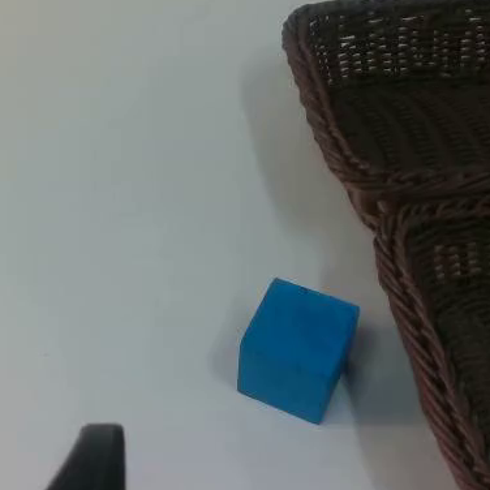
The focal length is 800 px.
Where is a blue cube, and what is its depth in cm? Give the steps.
Position in the image: (296, 348)
Endpoints: (271, 405), (318, 292)
Apparent size = √((318 − 271)² + (405 − 292)²) = 122 px
True size ≈ 6.7 cm
Distance = focal length × true size ÷ apparent size = 800 × 6.7 ÷ 122 = 43.9 cm
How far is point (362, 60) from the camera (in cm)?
58.3
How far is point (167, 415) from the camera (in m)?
0.441
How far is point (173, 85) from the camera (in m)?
0.630
